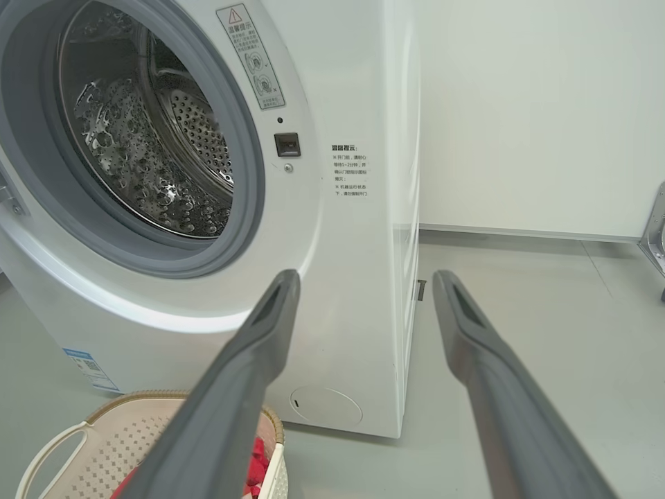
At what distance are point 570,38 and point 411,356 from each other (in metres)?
0.703

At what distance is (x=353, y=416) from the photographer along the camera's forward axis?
49.3cm

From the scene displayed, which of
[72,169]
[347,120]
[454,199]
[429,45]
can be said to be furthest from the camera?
[454,199]

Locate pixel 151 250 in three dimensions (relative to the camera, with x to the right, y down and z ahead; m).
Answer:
(-0.240, 0.002, 0.462)

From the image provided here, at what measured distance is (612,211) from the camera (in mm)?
782

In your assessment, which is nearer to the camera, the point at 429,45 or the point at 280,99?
the point at 280,99

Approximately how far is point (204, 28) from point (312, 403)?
464 millimetres

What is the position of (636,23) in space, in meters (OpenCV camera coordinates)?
(0.571, -0.426, 0.578)

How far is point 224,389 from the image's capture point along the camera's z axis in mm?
64

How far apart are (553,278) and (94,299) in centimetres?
95.3

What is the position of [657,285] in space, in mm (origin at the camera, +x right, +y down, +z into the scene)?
(787, 87, 758)

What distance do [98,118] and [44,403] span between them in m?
0.561

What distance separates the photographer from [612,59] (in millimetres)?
622

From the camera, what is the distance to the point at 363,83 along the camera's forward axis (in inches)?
9.71

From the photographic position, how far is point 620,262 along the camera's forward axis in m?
0.842

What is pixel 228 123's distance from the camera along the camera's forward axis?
0.303 m

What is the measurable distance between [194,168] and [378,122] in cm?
61.0

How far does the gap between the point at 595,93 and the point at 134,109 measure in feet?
3.039

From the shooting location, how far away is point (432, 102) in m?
0.776

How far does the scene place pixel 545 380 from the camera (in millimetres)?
591

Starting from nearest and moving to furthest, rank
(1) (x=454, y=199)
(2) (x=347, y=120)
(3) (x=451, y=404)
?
(2) (x=347, y=120) < (3) (x=451, y=404) < (1) (x=454, y=199)

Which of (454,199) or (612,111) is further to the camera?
(454,199)
